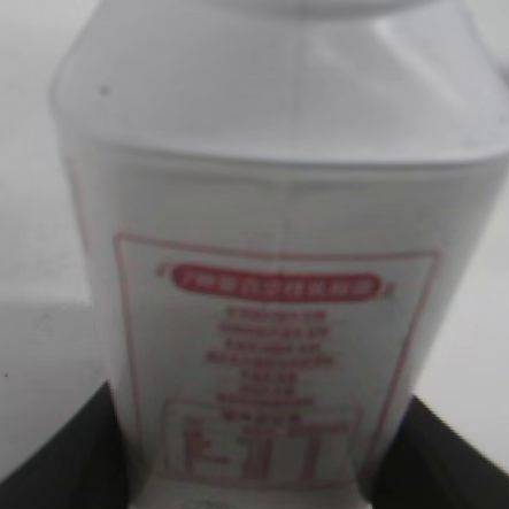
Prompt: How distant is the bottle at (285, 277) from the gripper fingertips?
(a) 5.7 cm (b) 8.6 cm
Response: a

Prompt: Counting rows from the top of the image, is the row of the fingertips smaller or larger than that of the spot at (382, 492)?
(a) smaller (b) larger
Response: a

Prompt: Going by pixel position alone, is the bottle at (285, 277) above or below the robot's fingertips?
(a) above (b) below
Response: a

